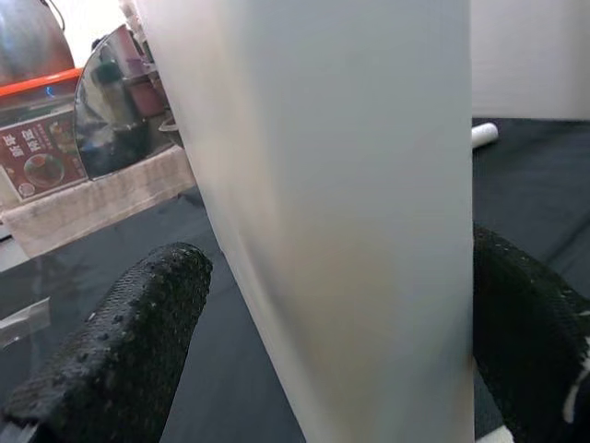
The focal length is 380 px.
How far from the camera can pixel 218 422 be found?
0.22 metres

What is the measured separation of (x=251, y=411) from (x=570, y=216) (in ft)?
0.96

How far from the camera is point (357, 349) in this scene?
0.07 metres

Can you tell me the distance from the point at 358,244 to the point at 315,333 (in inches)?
0.87

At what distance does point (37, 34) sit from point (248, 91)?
122.0cm

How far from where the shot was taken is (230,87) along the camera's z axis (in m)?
0.06

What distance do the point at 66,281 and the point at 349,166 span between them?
1.693 ft

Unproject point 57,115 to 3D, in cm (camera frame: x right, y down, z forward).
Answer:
(-63.5, -26.9, 98.2)

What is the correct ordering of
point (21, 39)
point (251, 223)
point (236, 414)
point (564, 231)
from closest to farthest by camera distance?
1. point (251, 223)
2. point (236, 414)
3. point (564, 231)
4. point (21, 39)

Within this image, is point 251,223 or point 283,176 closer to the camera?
point 283,176

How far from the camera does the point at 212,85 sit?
0.246 feet

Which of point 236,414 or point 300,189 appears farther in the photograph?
point 236,414

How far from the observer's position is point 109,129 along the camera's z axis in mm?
1052

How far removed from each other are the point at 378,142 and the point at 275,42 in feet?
0.07

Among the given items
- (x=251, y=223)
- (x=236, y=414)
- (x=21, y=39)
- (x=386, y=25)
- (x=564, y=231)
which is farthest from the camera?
(x=21, y=39)

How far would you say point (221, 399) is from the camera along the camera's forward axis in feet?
0.76

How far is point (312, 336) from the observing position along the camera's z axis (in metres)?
0.08

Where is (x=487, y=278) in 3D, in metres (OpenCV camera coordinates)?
(0.038, 0.012, 0.076)

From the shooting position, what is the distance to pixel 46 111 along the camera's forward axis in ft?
3.18

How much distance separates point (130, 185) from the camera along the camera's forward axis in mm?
1077

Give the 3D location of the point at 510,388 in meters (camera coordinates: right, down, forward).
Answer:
(0.040, 0.032, 0.071)

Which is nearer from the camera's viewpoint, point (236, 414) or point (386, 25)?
point (386, 25)
